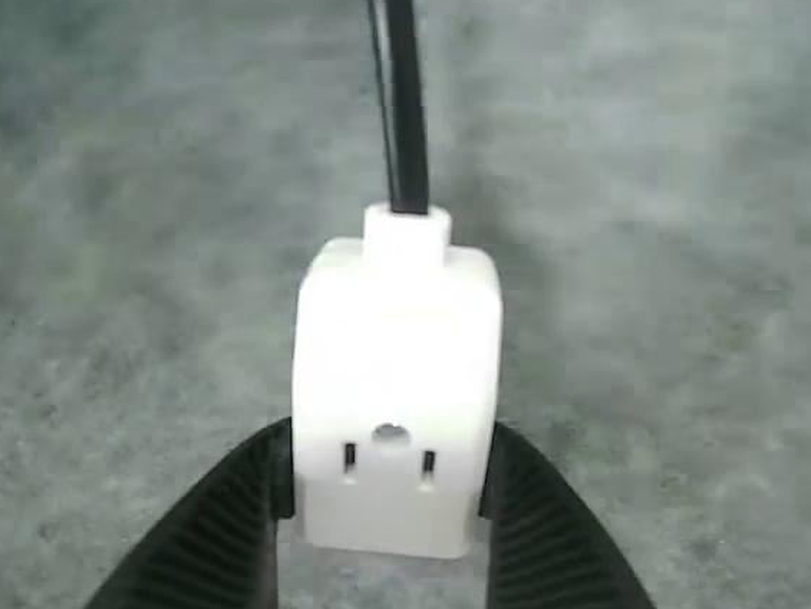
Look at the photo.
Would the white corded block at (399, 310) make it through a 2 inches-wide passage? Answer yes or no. Yes
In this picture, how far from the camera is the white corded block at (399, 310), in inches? Approximately 3.7 inches
